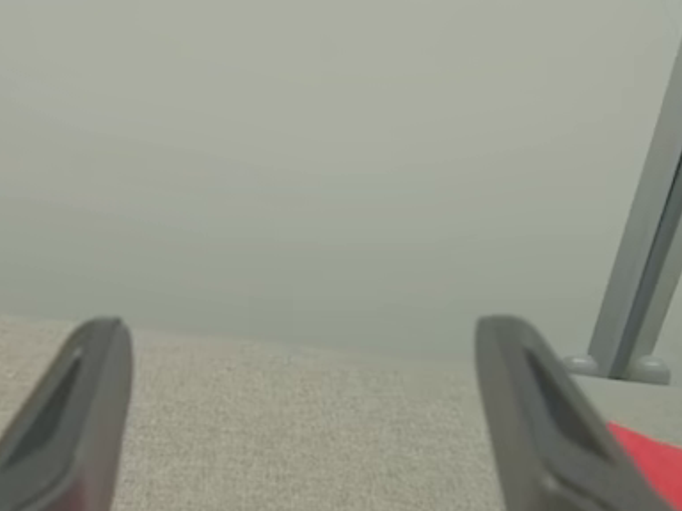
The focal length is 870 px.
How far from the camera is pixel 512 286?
0.764 meters

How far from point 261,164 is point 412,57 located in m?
0.145

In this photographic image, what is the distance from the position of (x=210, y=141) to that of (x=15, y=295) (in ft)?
0.702

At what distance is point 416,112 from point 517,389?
0.619m

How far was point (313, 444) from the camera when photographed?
0.373 m

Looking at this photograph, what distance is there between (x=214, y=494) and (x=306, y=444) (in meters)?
0.055

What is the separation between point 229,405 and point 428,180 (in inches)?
14.57

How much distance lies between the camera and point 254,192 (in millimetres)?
713

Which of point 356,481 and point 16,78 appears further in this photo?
point 16,78

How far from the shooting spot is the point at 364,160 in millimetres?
709

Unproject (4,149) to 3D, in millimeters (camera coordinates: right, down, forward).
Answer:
(-265, -82, 684)

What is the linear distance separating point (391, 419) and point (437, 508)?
0.217 feet

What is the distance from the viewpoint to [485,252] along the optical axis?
29.50 inches

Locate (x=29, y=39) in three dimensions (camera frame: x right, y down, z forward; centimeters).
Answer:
(-23.4, -16.2, 65.0)

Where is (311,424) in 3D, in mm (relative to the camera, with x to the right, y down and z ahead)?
(-13, 75, 388)

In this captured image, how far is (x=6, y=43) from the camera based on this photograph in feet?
2.131

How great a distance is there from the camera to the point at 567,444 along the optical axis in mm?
85

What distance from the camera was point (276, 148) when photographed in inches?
27.50

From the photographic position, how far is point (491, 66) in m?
0.684
